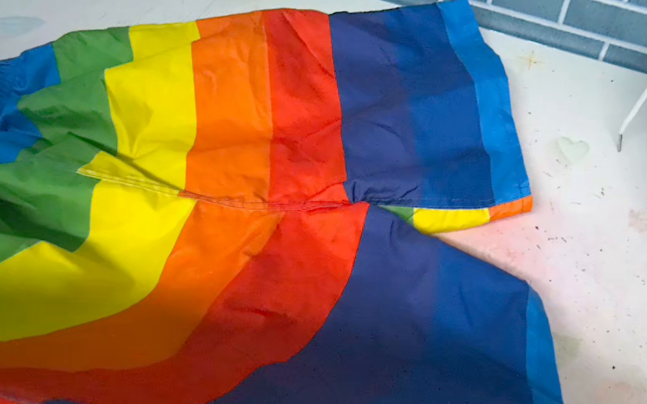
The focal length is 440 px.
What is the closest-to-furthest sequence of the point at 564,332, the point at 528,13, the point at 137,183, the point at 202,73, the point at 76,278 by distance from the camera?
the point at 564,332, the point at 76,278, the point at 137,183, the point at 202,73, the point at 528,13

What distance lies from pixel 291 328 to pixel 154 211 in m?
0.145

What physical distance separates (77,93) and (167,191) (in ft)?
0.417

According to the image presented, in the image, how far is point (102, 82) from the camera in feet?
1.520

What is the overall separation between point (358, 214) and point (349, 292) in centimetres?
7.0

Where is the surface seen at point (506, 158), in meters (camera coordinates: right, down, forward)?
(0.170, -0.039, 0.395)

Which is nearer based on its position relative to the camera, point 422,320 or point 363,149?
point 422,320

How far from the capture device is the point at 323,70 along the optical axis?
1.565 ft

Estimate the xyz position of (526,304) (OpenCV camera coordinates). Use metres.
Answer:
(0.158, 0.073, 0.313)

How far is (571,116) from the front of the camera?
45.6 centimetres

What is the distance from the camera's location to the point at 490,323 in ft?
1.005

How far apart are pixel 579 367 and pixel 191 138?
0.378m

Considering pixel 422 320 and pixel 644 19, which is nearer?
pixel 422 320

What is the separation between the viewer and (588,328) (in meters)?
0.310

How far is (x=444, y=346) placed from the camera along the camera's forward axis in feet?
0.977

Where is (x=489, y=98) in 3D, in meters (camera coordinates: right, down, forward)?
(0.166, -0.096, 0.433)

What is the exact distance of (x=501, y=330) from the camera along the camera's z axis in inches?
11.87

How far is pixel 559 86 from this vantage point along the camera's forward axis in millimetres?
487

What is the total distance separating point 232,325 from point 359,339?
9.0cm

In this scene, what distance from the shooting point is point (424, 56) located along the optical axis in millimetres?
490

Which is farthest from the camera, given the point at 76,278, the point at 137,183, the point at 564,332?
the point at 137,183

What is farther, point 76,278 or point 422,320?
point 76,278

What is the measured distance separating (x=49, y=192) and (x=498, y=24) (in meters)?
0.523
